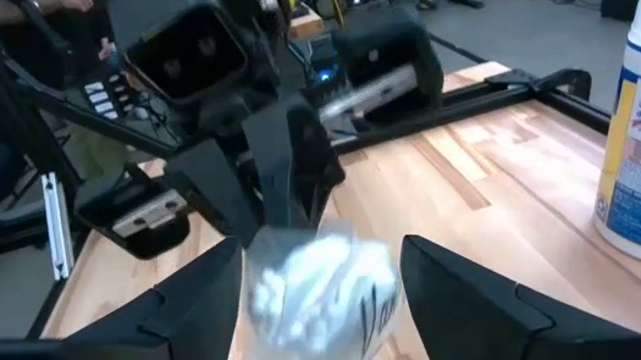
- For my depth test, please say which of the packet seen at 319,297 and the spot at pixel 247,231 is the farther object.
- I'd go with the spot at pixel 247,231.
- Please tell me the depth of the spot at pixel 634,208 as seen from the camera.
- That's 34.3 centimetres.
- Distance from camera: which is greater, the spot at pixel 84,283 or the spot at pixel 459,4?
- The spot at pixel 459,4 is more distant.
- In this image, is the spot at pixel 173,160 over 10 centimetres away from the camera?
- Yes.
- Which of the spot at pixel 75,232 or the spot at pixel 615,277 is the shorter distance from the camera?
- I'd say the spot at pixel 615,277.
